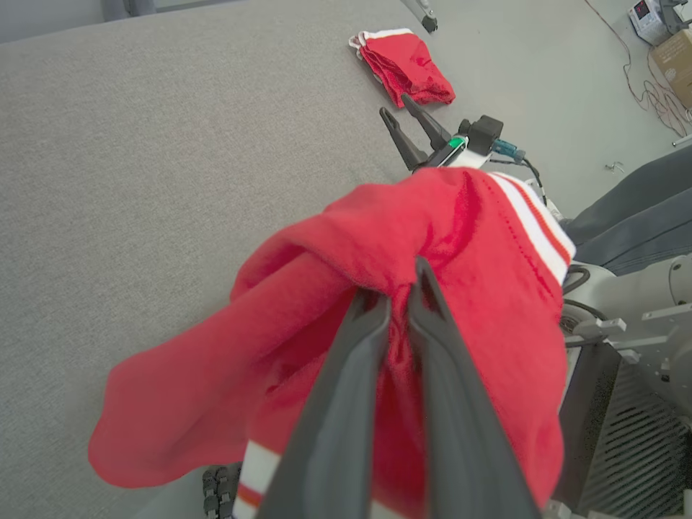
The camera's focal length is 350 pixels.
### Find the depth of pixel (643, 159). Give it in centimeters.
164.1 cm.

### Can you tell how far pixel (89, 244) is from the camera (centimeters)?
37.5 cm.

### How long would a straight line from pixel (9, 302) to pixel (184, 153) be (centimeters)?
22.2 cm.

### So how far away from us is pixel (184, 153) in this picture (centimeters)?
43.4 cm.

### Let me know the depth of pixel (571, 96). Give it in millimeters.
1545 mm.

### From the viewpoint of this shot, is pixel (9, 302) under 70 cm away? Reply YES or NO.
YES.

